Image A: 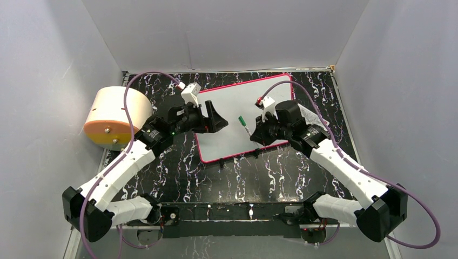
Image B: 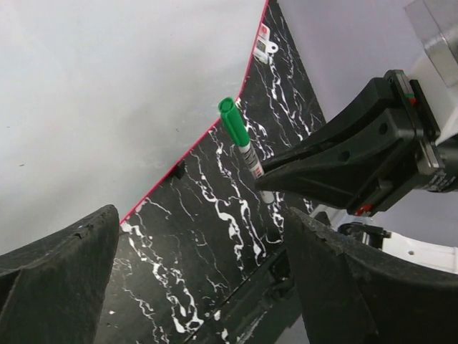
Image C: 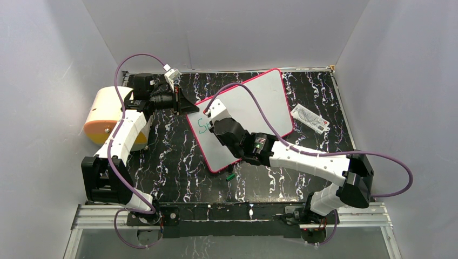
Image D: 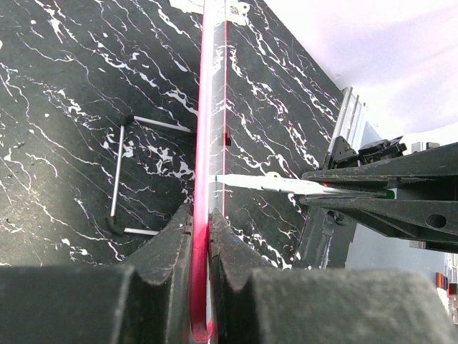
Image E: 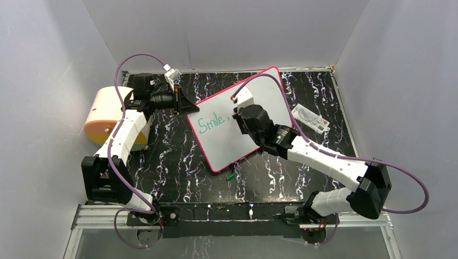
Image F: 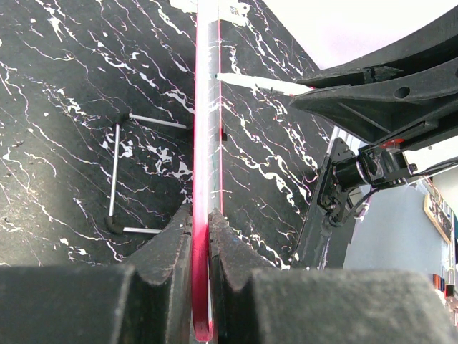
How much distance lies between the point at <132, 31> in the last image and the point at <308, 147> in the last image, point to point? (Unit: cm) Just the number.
39.5
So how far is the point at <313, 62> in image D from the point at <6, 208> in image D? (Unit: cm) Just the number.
70.1
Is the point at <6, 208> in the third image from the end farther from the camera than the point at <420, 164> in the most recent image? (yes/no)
no
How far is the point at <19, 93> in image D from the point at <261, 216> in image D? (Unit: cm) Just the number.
37.0
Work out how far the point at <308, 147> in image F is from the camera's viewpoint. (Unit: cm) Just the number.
64.6
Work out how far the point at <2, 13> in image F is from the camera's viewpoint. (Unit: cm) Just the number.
33.7
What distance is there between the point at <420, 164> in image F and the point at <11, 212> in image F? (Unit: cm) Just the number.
58.9
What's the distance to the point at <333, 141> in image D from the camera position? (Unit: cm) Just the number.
70.9
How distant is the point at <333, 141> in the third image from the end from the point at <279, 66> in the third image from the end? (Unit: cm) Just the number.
20.4
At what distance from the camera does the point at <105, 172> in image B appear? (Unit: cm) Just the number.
25.5
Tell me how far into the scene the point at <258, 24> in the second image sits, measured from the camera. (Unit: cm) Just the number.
40.5
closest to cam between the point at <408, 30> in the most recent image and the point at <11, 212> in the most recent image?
point at <11, 212> in the most recent image
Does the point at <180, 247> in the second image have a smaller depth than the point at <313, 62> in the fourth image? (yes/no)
yes
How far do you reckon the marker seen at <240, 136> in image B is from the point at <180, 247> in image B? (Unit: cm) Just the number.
25.3
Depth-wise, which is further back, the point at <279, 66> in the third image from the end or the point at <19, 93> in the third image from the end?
point at <279, 66> in the third image from the end
